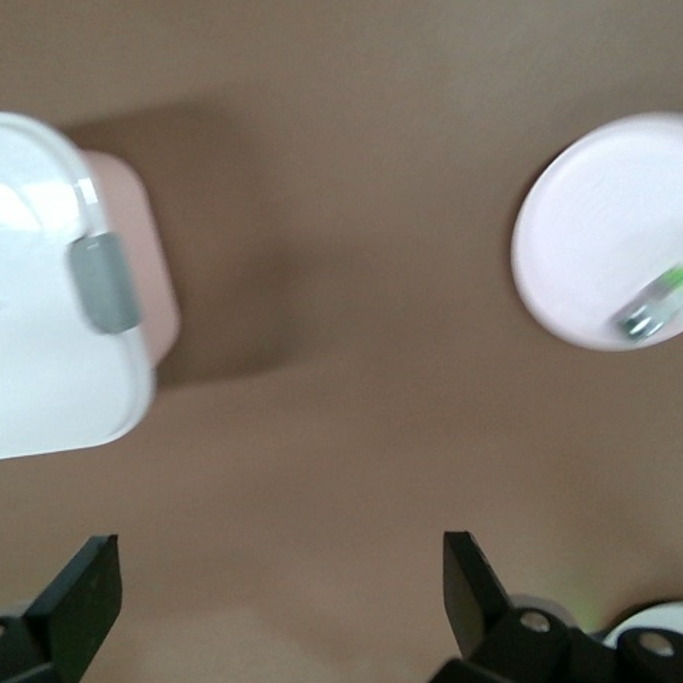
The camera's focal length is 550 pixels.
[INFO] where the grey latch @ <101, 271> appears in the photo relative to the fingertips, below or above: Above
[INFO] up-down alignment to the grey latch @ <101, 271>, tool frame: Up 8.4 centimeters
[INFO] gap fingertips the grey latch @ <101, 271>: 26.3 centimeters
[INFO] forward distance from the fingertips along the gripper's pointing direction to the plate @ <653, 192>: 29.7 centimeters
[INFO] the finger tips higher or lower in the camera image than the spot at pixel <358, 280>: Lower
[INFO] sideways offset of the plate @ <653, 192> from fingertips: Right 28.7 centimeters
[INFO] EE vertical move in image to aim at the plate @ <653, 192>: Up
